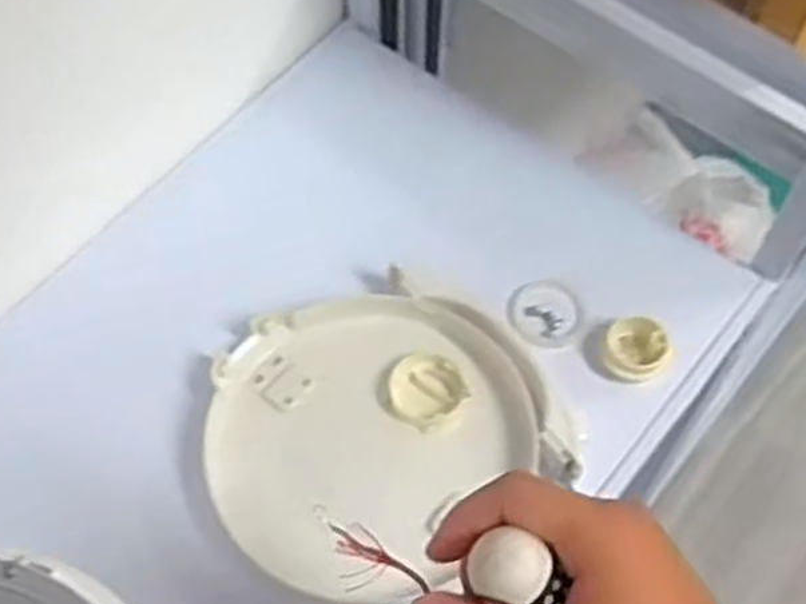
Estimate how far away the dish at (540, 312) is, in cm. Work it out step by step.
Edges: (506, 315), (583, 315)
Real span: about 5.4 cm
Span in the image = 583 - 506 = 77 px
Focal length: about 1020 px
Distance from the camera = focal length * real span / span in the image = 1020 * 5.4 / 77 = 71.5 cm
